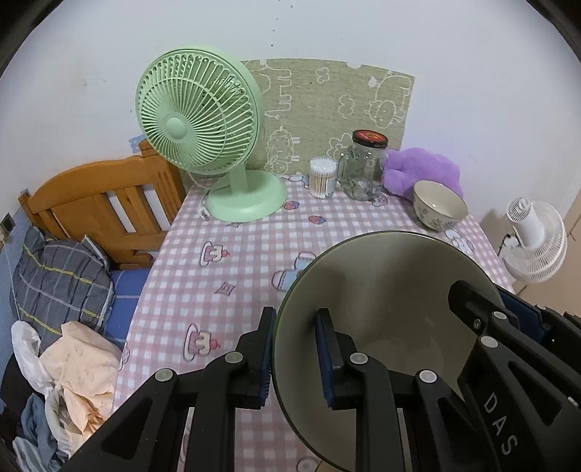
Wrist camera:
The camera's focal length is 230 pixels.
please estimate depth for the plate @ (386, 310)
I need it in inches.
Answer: 5.4 in
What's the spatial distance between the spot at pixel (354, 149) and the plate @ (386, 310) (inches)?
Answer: 14.0 in
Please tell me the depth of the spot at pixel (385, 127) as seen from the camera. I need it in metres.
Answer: 0.456 m
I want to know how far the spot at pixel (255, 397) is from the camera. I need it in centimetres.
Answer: 6.0 cm
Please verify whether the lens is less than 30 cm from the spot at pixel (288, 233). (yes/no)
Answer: no
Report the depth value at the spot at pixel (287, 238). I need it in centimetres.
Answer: 39.8 cm
